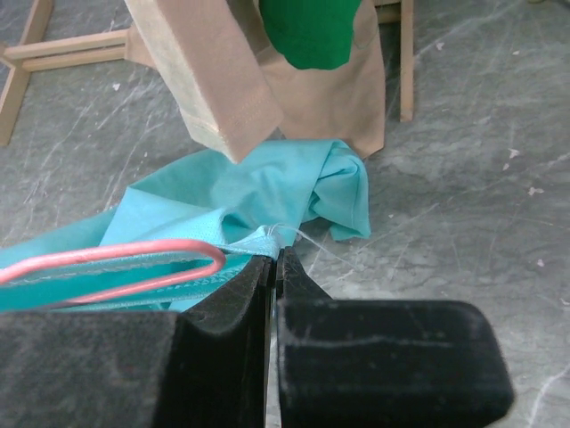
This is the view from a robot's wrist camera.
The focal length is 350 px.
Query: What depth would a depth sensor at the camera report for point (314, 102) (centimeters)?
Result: 39.7 centimeters from the camera.
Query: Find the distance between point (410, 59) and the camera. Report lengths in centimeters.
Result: Approximately 37.0 centimeters.
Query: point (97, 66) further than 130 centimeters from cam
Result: nope
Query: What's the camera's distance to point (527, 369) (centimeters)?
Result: Around 28.7 centimeters.
